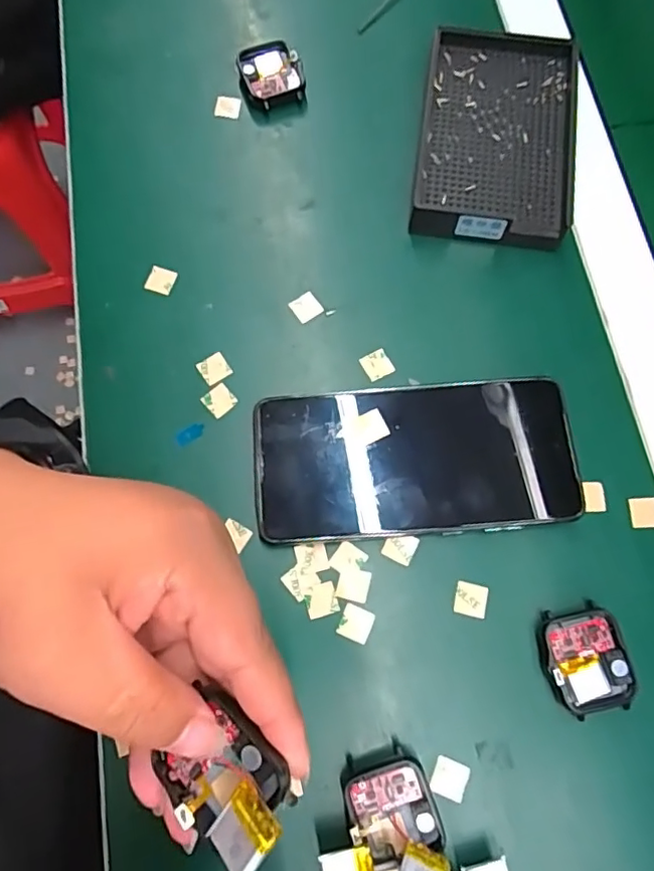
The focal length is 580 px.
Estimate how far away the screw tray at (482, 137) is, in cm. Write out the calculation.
Edge pixels: (492, 33), (492, 243)
Real span across the line of sight: about 12.9 cm
Span in pixels = 243 - 33 = 210 px
Distance from the camera = focal length * real span / span in pixels = 580 * 12.9 / 210 = 35.6 cm
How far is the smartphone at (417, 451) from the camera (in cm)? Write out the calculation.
Edge pixels: (255, 472), (574, 449)
Real span across the line of sight: about 16.8 cm
Span in pixels = sqrt((574 - 255)^2 + (472 - 449)^2) = 320 px
Distance from the camera = focal length * real span / span in pixels = 580 * 16.8 / 320 = 30.4 cm
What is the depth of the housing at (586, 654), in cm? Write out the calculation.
Edge pixels: (588, 601), (613, 709)
Real span across the line of sight: about 5.3 cm
Span in pixels = sqrt((613 - 588)^2 + (709 - 601)^2) = 111 px
Distance from the camera = focal length * real span / span in pixels = 580 * 5.3 / 111 = 27.7 cm
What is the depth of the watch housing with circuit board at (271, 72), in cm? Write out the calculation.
Edge pixels: (252, 46), (268, 112)
Real span across the line of sight: about 4.4 cm
Span in pixels = sqrt((268 - 252)^2 + (112 - 46)^2) = 68 px
Distance from the camera = focal length * real span / span in pixels = 580 * 4.4 / 68 = 37.5 cm
